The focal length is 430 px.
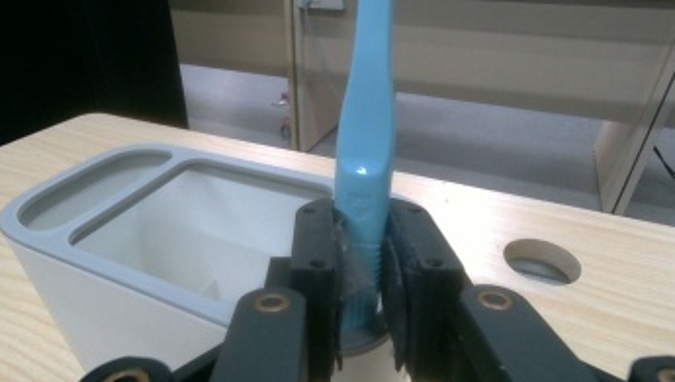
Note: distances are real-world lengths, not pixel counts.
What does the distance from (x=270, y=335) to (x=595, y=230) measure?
342 millimetres

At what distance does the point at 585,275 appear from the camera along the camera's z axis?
289 millimetres

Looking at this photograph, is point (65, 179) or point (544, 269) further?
point (544, 269)

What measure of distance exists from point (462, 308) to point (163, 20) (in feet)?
3.835

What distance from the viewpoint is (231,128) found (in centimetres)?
216.0

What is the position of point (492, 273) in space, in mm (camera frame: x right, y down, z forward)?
(104, 55, 288)

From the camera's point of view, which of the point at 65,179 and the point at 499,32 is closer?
the point at 65,179

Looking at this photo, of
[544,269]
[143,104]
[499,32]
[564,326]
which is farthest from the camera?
[499,32]

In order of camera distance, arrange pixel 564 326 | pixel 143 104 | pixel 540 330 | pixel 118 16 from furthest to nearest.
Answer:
pixel 143 104 > pixel 118 16 > pixel 564 326 > pixel 540 330

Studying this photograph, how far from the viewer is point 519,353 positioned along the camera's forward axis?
5.9cm

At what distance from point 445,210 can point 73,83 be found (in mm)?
1244

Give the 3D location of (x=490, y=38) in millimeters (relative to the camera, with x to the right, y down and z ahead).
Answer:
(476, -477, 1365)

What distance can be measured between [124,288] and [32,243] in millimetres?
41

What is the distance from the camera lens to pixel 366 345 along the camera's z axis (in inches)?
3.72

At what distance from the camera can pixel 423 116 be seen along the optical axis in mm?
2320

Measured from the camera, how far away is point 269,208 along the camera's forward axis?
0.184 meters

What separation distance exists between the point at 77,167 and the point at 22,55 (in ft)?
3.889

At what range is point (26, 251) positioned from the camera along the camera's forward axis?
0.133 m

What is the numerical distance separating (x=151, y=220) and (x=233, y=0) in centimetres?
162.1

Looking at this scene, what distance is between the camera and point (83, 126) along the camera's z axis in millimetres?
501

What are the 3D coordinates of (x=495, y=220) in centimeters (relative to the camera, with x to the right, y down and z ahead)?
(12.5, 2.3, 34.1)

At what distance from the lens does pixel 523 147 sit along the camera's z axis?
2.002m

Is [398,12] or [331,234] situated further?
[398,12]
